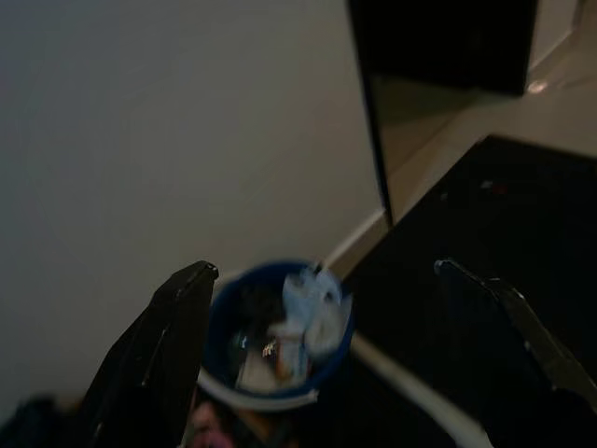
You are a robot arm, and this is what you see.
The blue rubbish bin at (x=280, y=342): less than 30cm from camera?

No

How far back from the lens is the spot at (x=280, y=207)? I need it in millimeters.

Somewhere near 841mm.

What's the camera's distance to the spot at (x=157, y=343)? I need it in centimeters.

Roughly 7.3cm.

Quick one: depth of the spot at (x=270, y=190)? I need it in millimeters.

The depth is 807mm.

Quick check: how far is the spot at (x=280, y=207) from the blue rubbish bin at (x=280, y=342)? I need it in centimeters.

Roughly 28.3cm.

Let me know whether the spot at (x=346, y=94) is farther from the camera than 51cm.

Yes

